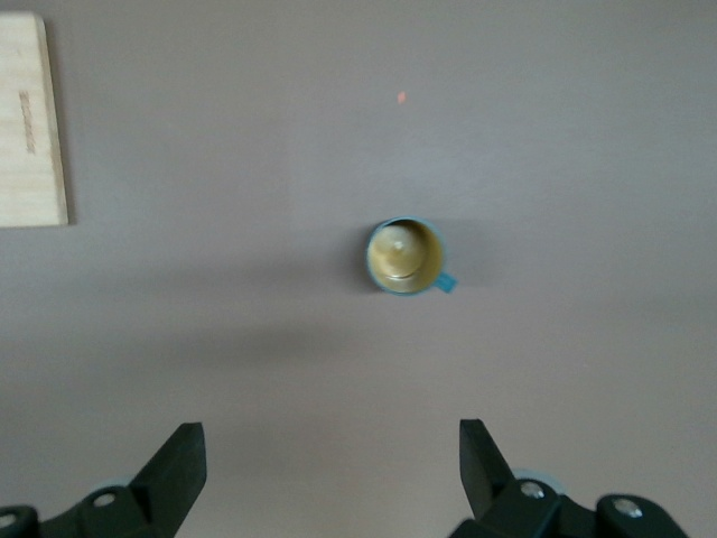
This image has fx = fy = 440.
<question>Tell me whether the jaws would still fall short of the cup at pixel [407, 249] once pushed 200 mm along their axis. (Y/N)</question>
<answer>Y</answer>
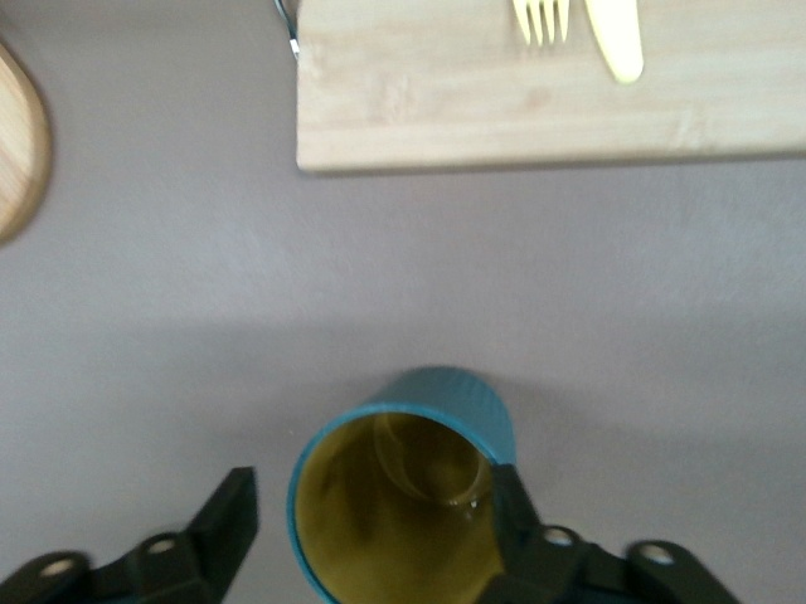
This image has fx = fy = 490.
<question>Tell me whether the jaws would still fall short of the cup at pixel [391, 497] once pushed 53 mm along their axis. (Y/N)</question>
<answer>Y</answer>
